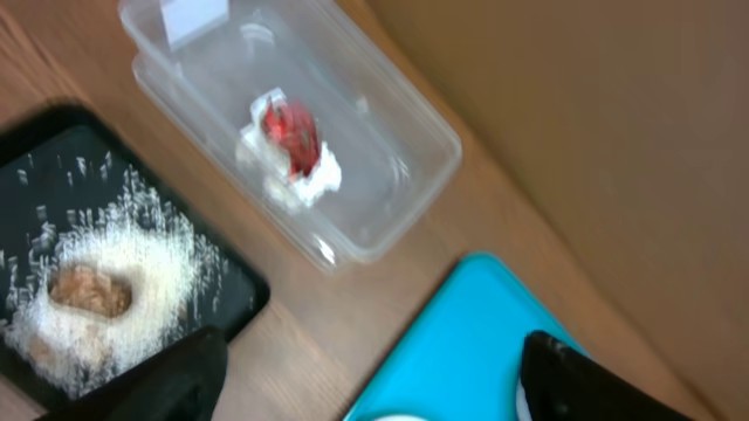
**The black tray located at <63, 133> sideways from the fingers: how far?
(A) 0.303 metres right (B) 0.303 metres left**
B

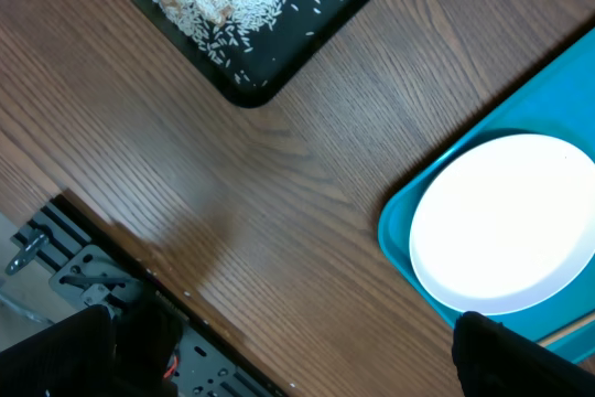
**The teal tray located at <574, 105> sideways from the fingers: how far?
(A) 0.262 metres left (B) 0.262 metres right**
B

